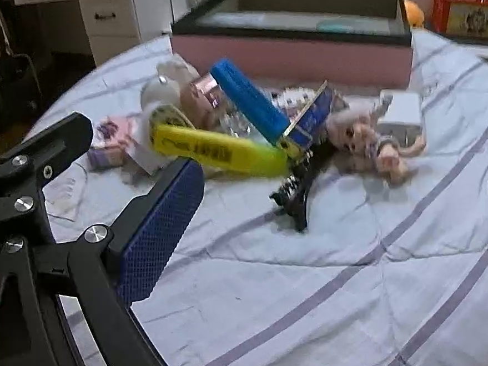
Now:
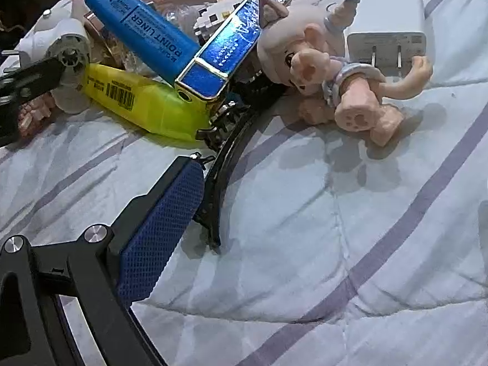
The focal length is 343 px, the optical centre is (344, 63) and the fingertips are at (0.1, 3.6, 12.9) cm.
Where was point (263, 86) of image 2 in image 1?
[325, 147]
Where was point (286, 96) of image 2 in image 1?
[337, 154]
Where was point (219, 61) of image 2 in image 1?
[307, 128]
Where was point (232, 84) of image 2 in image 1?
[311, 143]
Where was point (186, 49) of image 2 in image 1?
[279, 118]
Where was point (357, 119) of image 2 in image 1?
[388, 162]
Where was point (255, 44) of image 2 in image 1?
[325, 121]
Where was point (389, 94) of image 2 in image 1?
[402, 155]
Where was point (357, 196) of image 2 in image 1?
[384, 205]
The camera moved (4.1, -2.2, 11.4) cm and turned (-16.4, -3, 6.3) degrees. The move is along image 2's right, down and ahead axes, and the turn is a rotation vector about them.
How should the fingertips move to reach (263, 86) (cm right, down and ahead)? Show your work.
Match in image 1: (325, 147)
Lens distortion: small
Without the rotation = (325, 147) rotated by (16.4, 3, -6.3) degrees = (347, 48)
Disparity in x = 347 - 263 = 84 px
Pixels from centre = 347 - 344 = 3 px
Depth = (focal length · move right - pixels from centre · move ahead) / disparity = (343 · 4.1 - 3 · 11.4) / 84 = (1406.3 - 34.2) / 84 = 1372.1 / 84 = 16.3 cm
Right of the camera = (x - centre x) · depth / focal length = (263 - 344) · 16.3 / 343 = -3.8 cm
Down from the camera = (y - centre y) · depth / focal length = (86 - 63) · 16.3 / 343 = 1.1 cm
Offset = (right, down, depth) - fingertips = (-3.8, 1.1, 16.3) - (0.1, 3.6, 12.9) = (-3.9, -2.5, 3.4) cm
If I closed now, would that point be between the fingertips? no
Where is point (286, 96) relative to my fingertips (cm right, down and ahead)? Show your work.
Match in image 1: (337, 154)
Lens distortion: small
Without the rotation = (337, 154) rotated by (16.4, 3, -6.3) degrees = (359, 53)
Disparity in x = 359 - 286 = 73 px
Pixels from centre = 359 - 344 = 15 px
Depth = (focal length · move right - pixels from centre · move ahead) / disparity = (343 · 4.1 - 15 · 11.4) / 73 = (1406.3 - 171) / 73 = 1235.3 / 73 = 16.9 cm
Right of the camera = (x - centre x) · depth / focal length = (286 - 344) · 16.9 / 343 = -2.9 cm
Down from the camera = (y - centre y) · depth / focal length = (96 - 63) · 16.9 / 343 = 1.6 cm
Offset = (right, down, depth) - fingertips = (-2.9, 1.6, 16.9) - (0.1, 3.6, 12.9) = (-3.0, -2.0, 4.0) cm
If I closed now, would that point be between the fingertips? no
